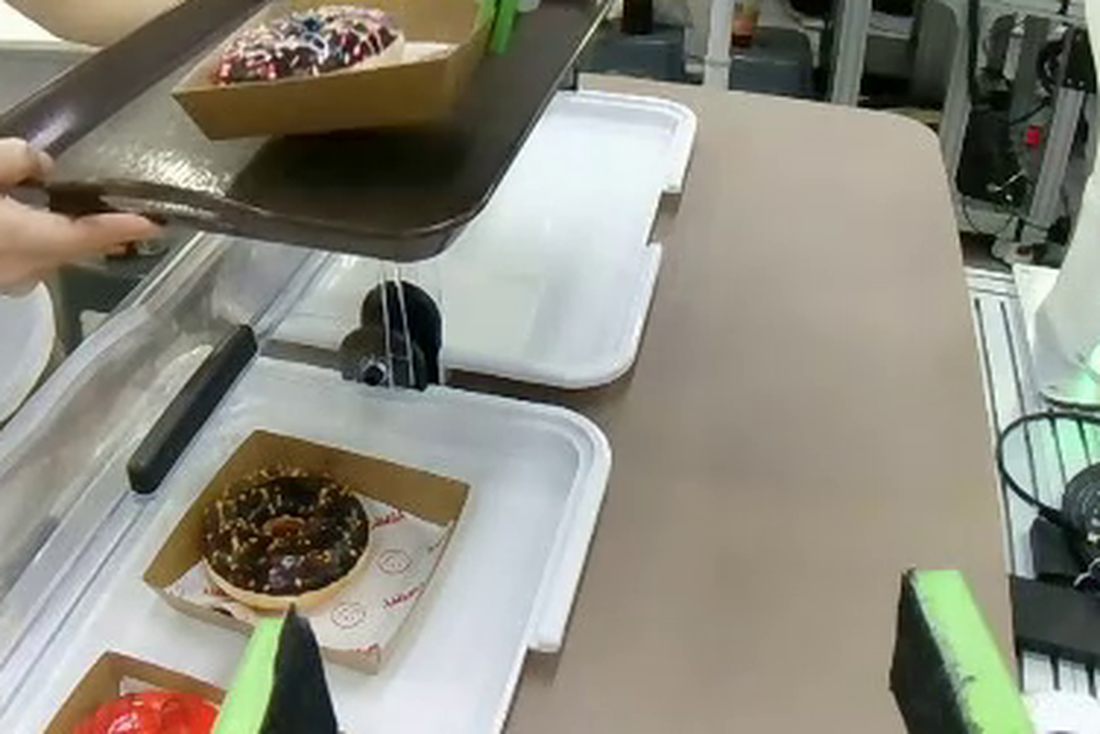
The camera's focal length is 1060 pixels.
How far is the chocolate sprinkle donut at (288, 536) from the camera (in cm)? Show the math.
Actual span ≈ 8.9 cm
Edge pixels: (206, 533), (367, 533)
Span in pixels = 367 - 206 = 161 px
Depth = focal length · actual span / span in pixels = 1060 · 8.9 / 161 = 58.6 cm
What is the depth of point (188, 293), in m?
0.755
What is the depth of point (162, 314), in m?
0.732
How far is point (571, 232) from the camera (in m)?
0.869
